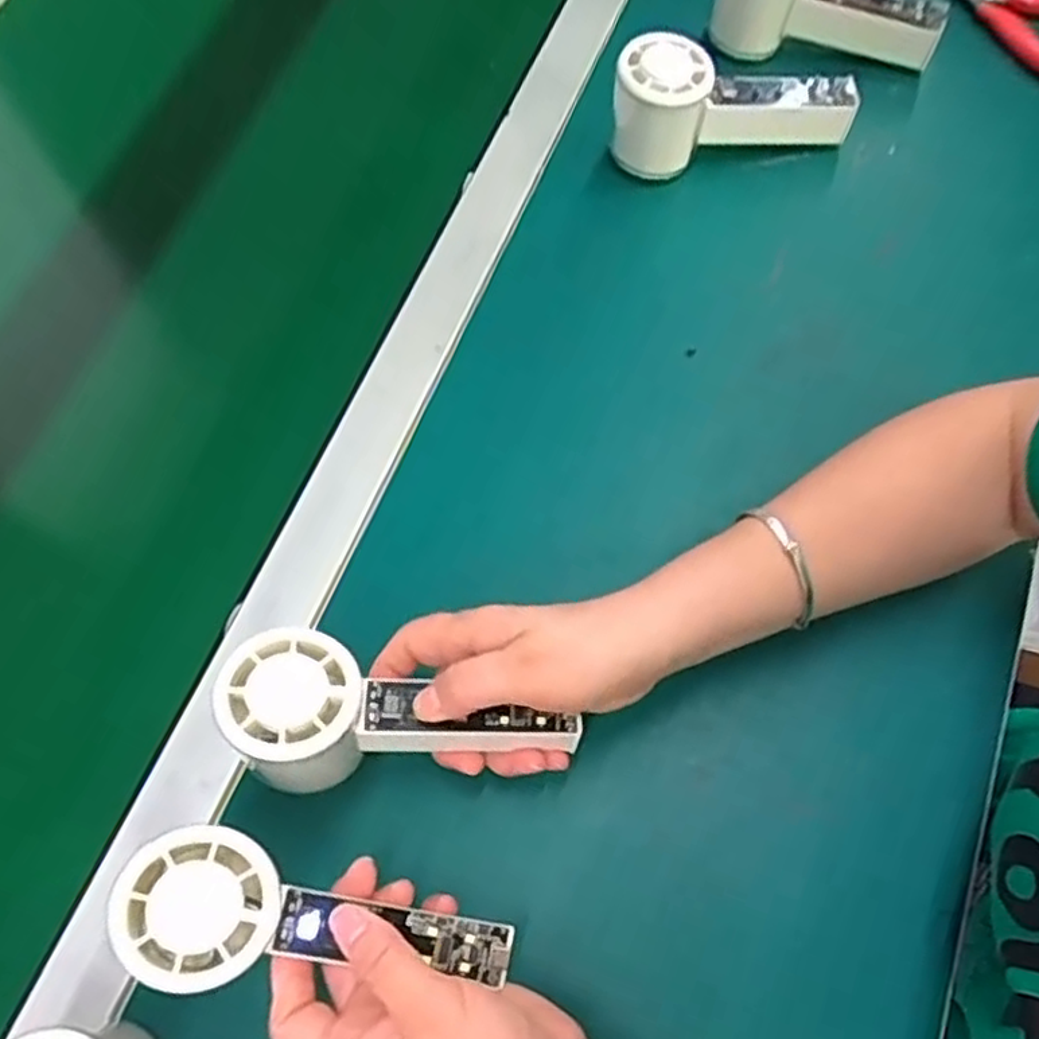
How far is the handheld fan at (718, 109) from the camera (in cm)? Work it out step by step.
Opposite edges: (613, 85), (844, 140)
Actual span ≈ 14.8 cm
Apparent span = sqrt((844 - 613)^2 + (140 - 85)^2) = 237 px
Focal length ≈ 850 px
Distance from the camera = focal length * actual span / apparent span = 850 * 14.8 / 237 = 53.1 cm
